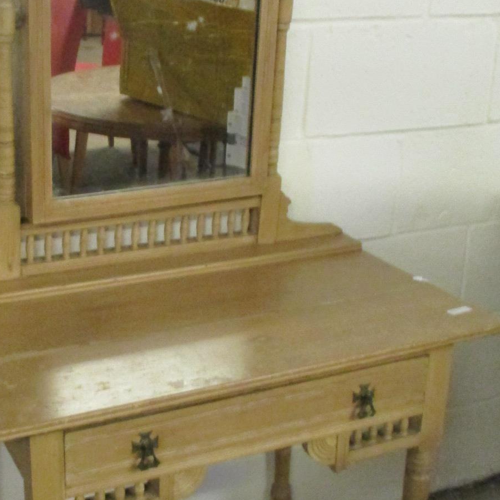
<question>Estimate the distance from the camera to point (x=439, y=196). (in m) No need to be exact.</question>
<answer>2.8</answer>
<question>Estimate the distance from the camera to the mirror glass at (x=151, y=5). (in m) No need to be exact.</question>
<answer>2.3</answer>
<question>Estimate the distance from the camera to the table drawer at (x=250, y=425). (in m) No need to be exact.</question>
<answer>2.1</answer>
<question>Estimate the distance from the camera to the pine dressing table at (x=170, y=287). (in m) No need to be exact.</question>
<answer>2.4</answer>
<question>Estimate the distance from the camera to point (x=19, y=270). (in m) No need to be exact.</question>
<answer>2.3</answer>
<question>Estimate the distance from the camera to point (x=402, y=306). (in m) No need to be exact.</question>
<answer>2.3</answer>
